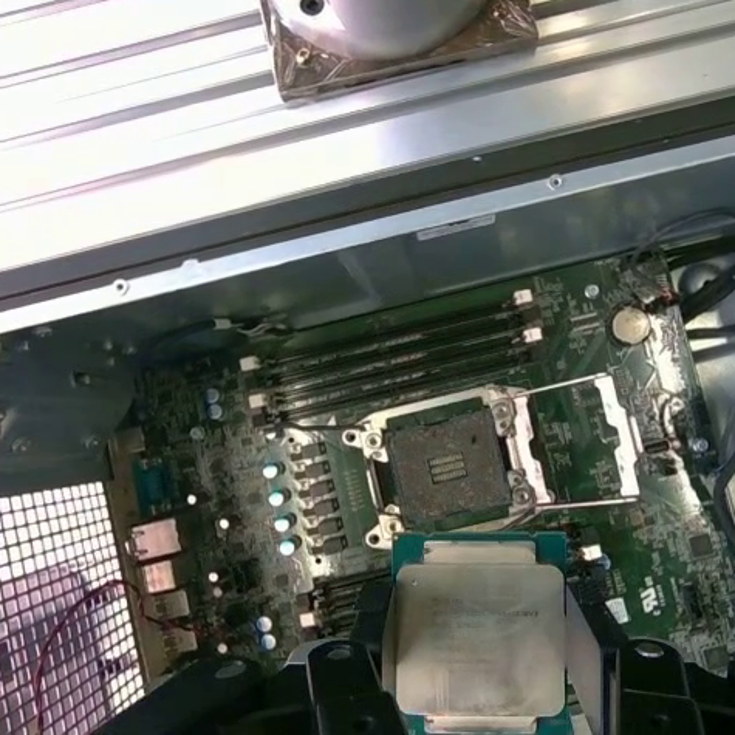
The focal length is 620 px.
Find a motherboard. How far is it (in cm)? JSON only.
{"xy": [533, 403], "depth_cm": 33.1}
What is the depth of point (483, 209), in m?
0.189
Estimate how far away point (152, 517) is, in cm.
31.3
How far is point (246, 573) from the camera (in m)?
0.326
